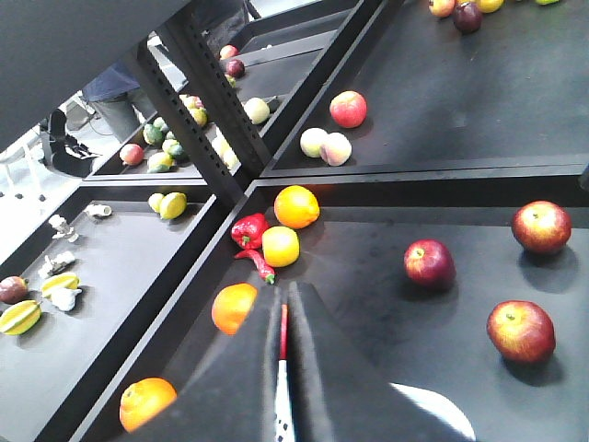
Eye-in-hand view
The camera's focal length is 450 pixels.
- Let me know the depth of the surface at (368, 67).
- roughly 147.0 centimeters
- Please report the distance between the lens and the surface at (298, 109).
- roughly 139.5 centimeters
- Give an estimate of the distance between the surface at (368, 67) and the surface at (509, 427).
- roughly 115.1 centimeters
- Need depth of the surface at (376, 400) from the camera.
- roughly 6.8 centimeters
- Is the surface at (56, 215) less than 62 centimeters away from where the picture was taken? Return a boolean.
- false
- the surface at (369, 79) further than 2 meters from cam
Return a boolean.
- false
